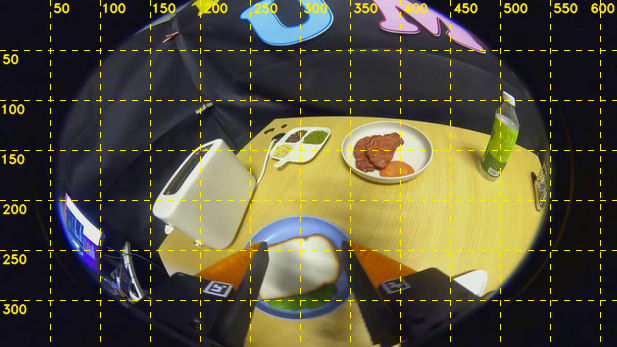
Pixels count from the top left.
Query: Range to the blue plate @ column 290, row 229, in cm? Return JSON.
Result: {"answer_cm": 27.6}
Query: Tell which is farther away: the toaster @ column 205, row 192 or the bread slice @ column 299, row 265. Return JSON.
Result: {"answer": "toaster"}
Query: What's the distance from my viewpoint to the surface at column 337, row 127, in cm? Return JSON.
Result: {"answer_cm": 50.2}
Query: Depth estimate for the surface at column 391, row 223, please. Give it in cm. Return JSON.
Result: {"answer_cm": 23.8}
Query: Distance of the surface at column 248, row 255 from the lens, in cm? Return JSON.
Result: {"answer_cm": 11.5}
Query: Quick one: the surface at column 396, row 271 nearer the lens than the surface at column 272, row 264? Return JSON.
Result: {"answer": true}
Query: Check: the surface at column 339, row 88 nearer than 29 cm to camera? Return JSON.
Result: {"answer": false}
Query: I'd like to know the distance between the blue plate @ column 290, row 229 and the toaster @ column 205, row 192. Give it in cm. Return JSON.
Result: {"answer_cm": 16.8}
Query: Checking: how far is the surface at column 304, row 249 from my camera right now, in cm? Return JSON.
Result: {"answer_cm": 23.0}
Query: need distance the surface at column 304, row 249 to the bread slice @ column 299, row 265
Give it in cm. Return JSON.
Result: {"answer_cm": 3.0}
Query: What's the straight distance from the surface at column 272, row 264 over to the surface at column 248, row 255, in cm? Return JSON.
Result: {"answer_cm": 13.9}
